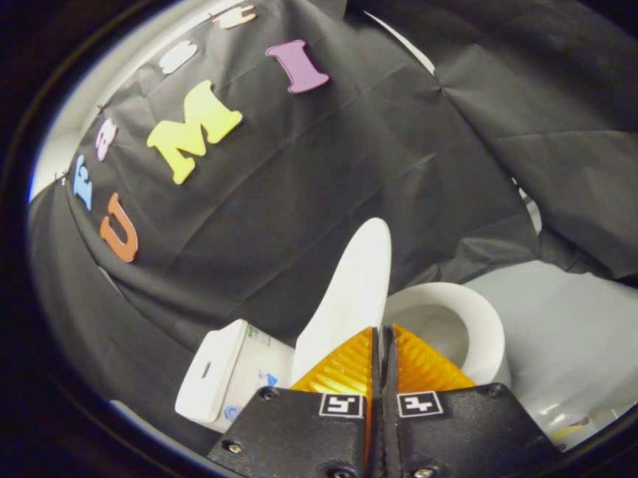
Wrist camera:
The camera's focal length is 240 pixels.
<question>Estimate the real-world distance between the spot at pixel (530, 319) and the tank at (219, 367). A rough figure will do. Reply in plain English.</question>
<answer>Around 91 cm.</answer>
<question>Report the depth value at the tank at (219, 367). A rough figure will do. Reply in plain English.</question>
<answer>Approximately 41 cm.</answer>
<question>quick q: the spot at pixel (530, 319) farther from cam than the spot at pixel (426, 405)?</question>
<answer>Yes</answer>
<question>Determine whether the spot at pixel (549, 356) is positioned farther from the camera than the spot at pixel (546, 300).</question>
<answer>No</answer>
